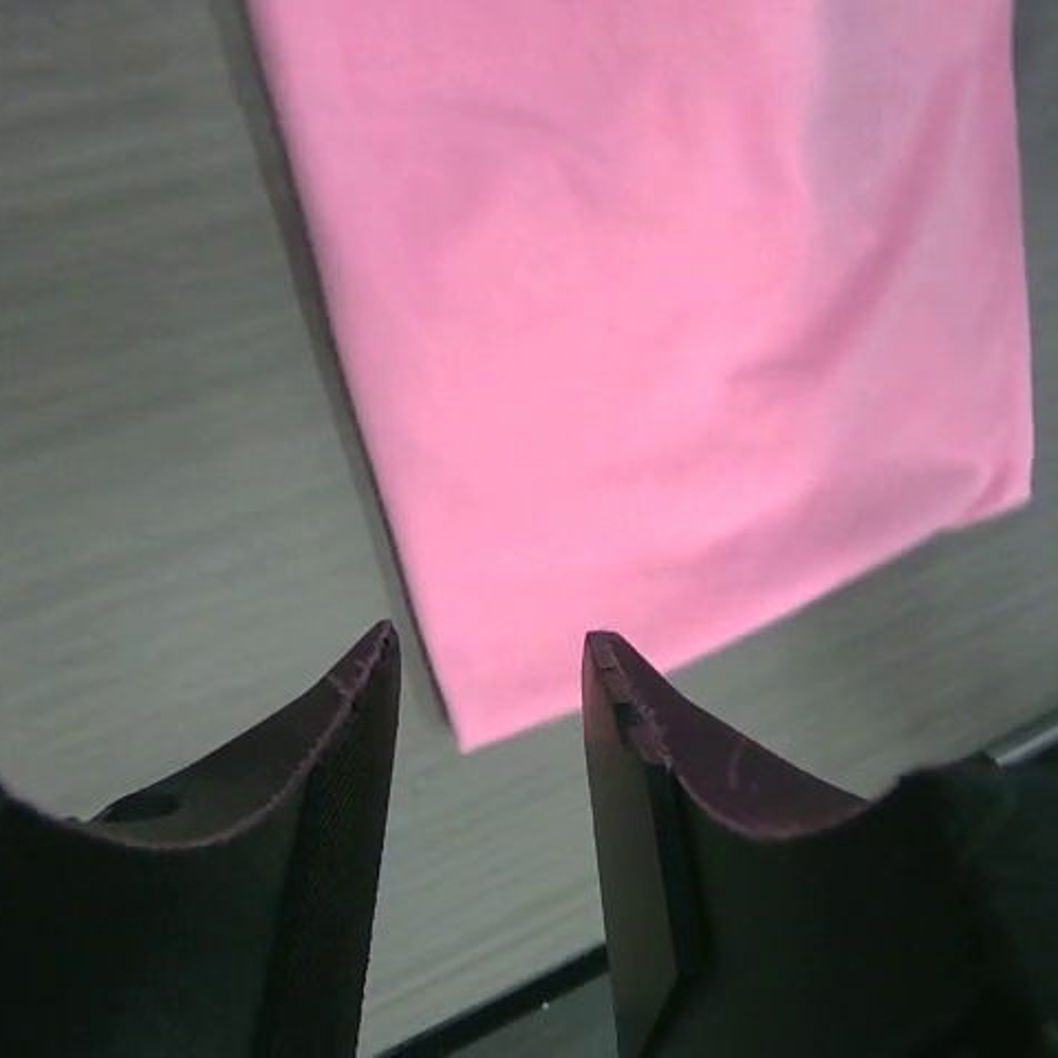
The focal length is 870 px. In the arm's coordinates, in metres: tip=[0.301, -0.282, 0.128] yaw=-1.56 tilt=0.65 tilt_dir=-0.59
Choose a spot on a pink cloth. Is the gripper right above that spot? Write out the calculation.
Pink cloth: pixel (673, 263)
Going straight down, the gripper lands at: (340, 469)
Error right in the picture ~ 0.102 m
Error up in the picture ~ 0.056 m
Picture right, in the arm's axes = (cos(yaw), sin(yaw)) = (cos(-1.56), sin(-1.56)) = (0.011, -1.000)
Picture up, in the arm's axes = (-sin(yaw), cos(yaw)) = (1.000, 0.011)
Move = error right * picture right + error up * picture up = 0.102 * (0.011, -1.000) + 0.056 * (1.000, 0.011) = (0.057, -0.101) m
New position = tip + move = (0.301, -0.282) + (0.057, -0.101) = (0.358, -0.383) m
Distance to move = sqrt(0.057**2 + (-0.101)**2) = 0.116 m
Lined up (within 0.02 m)? 0.116 >= 0.02, so no
